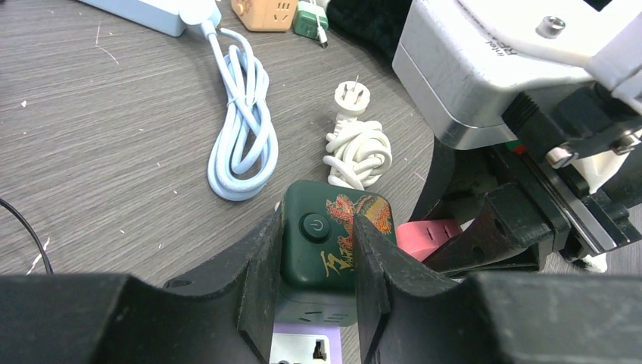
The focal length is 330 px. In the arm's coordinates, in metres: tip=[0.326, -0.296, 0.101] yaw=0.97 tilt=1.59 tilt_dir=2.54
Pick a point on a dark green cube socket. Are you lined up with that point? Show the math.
Dark green cube socket: pixel (334, 243)
Where the gripper would land if lowered straight down: (315, 223)
Gap right in the picture ≈ 0.008 m
Gap up in the picture ≈ -0.009 m
Picture right, in the arm's axes = (cos(yaw), sin(yaw)) = (cos(0.97), sin(0.97)) = (0.565, 0.825)
Picture up, in the arm's axes = (-sin(yaw), cos(yaw)) = (-0.825, 0.565)
Move = gap right × picture right + gap up × picture up = 0.008 × (0.565, 0.825) + (-0.009) × (-0.825, 0.565) = (0.012, 0.002) m
New position = tip + move = (0.326, -0.296) + (0.012, 0.002) = (0.338, -0.294) m
Length of the move = √(0.012² + 0.002²) = 0.012 m
Lined up (within 0.02 m)? 0.012 < 0.02, so yes
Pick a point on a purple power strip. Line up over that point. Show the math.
Purple power strip: pixel (282, 329)
Where the gripper would land if lowered straight down: (315, 223)
Gap right in the picture ≈ 0.003 m
Gap up in the picture ≈ -0.029 m
Picture right, in the arm's axes = (cos(yaw), sin(yaw)) = (cos(0.97), sin(0.97)) = (0.565, 0.825)
Picture up, in the arm's axes = (-sin(yaw), cos(yaw)) = (-0.825, 0.565)
Move = gap right × picture right + gap up × picture up = 0.003 × (0.565, 0.825) + (-0.029) × (-0.825, 0.565) = (0.026, -0.014) m
New position = tip + move = (0.326, -0.296) + (0.026, -0.014) = (0.352, -0.310) m
Length of the move = √(0.026² + (-0.014)²) = 0.030 m
Already lined up (within 0.02 m)? 0.030 ≥ 0.02, so no
